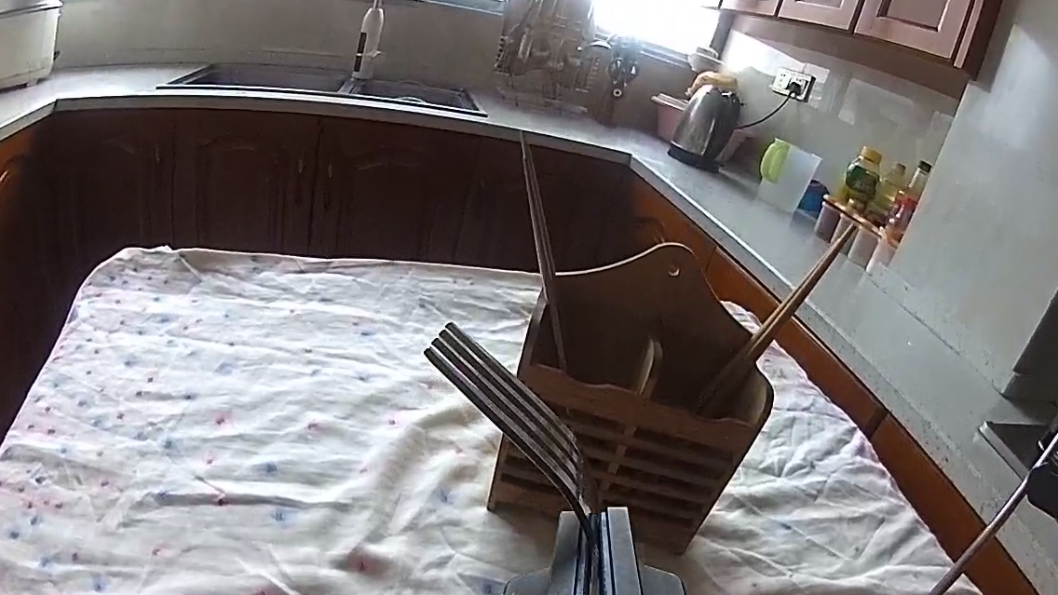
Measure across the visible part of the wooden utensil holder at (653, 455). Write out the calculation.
Physical size ≈ 16.4 cm
Edge pixels: (580, 271), (721, 493)
Size in pixels = √((721 − 580)² + (493 − 271)²) = 263 px
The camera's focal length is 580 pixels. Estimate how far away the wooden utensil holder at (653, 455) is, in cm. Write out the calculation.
Distance = focal length × physical size / size in pixels = 580 × 16.4 / 263 = 36.2 cm
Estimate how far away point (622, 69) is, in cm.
151.4
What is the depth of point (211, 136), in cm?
96.6
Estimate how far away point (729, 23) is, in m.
1.823
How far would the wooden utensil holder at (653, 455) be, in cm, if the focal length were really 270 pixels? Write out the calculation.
Distance = focal length × physical size / size in pixels = 270 × 16.4 / 263 = 16.8 cm
